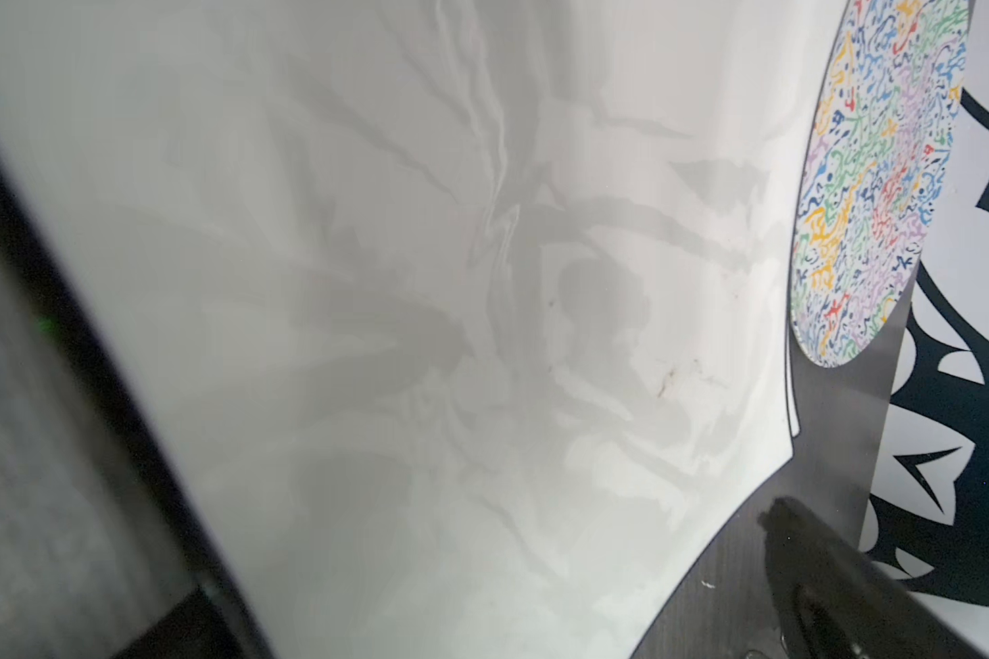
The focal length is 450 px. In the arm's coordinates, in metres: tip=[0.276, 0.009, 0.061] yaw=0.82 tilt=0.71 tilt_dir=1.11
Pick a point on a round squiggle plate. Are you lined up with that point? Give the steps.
Round squiggle plate: pixel (893, 84)
Spot straight below the gripper: (430, 421)
Gap right in the picture ≈ 0.306 m
Gap up in the picture ≈ 0.101 m
Picture right, in the arm's axes = (cos(yaw), sin(yaw)) = (cos(0.82), sin(0.82)) = (0.682, 0.731)
Picture up, in the arm's axes = (-sin(yaw), cos(yaw)) = (-0.731, 0.682)
Move = gap right × picture right + gap up × picture up = 0.306 × (0.682, 0.731) + 0.101 × (-0.731, 0.682) = (0.135, 0.293) m
New position = tip + move = (0.276, 0.009) + (0.135, 0.293) = (0.411, 0.302) m
Distance to move = √(0.135² + 0.293²) = 0.323 m
Lined up (within 0.02 m)? 0.323 ≥ 0.02, so no
